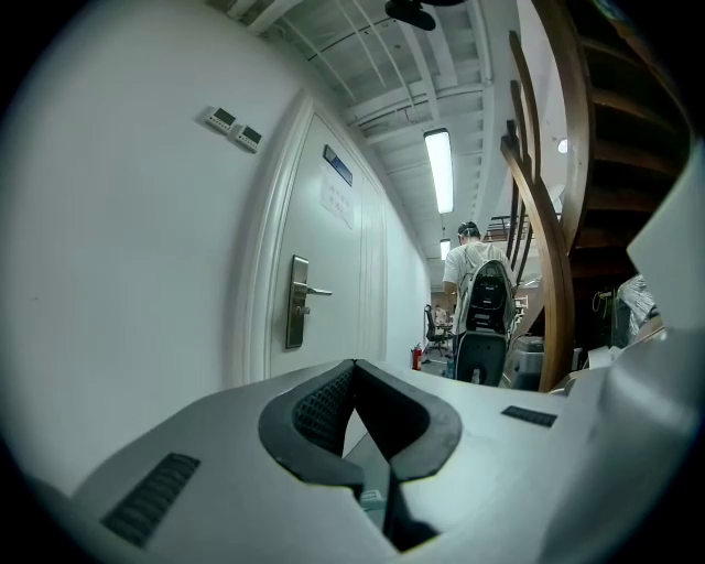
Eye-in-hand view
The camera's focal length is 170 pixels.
Question: The door lever — depth? (Unit: centimeters)
It may not be in the frame, in which case answer "NOT_FOUND".
Answer: 66.7 centimetres

Question: How far into the scene is the spot at pixel <377, 284>, counting from the camera? (Unit: centimeters)
Answer: 138.4 centimetres

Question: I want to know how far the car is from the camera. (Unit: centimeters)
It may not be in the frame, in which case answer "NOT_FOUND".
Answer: NOT_FOUND

Question: Has the spot at pixel <332, 357> got more than 100 centimetres of space between it and the camera?
Answer: No

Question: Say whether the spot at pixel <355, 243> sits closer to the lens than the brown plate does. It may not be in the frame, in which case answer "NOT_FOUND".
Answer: NOT_FOUND

